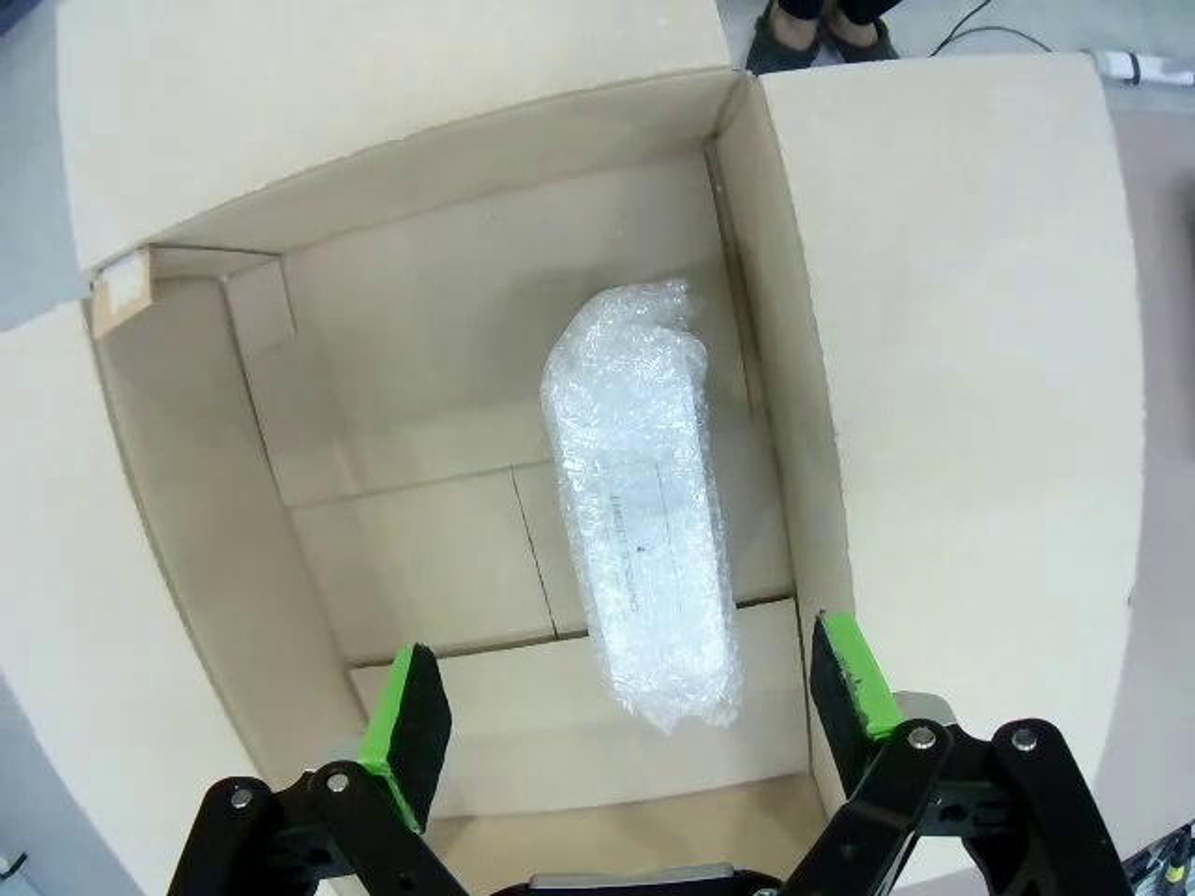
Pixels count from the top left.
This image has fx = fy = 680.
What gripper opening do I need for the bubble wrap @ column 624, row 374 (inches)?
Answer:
The span of the bubble wrap @ column 624, row 374 from edge to edge is 2.2 in.
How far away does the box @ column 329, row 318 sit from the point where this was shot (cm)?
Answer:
Looking through the camera, the box @ column 329, row 318 is about 30.3 cm away.
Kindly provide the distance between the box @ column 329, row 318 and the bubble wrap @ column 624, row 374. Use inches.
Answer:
From the box @ column 329, row 318 to the bubble wrap @ column 624, row 374 it is 6.5 in.
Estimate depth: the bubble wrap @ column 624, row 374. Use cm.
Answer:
In this image, the depth of the bubble wrap @ column 624, row 374 is roughly 21.8 cm.
